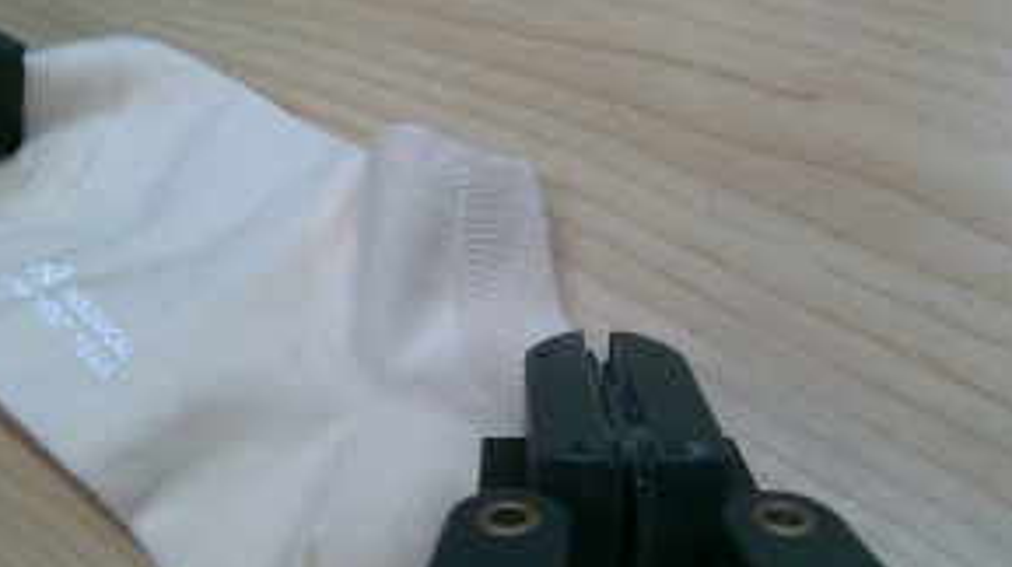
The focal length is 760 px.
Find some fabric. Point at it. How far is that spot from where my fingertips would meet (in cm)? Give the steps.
Where the fingertips would meet: at (598, 400), depth ≈ 11.2 cm
Fabric: at (243, 299), depth ≈ 12.9 cm
Ahead = object depth - fingertip depth = 12.9 - 11.2 = 1.7 cm
Right of the fingertips ≈ -5.9 cm
Down from the fingertips ≈ -1.6 cm
Straight-line distance = √(ahead² + right² + down²) = √(1.7² + (-5.9)² + (-1.6)²) = 6.3 cm
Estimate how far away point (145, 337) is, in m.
0.13
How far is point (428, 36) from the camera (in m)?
0.17
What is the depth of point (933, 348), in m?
0.12
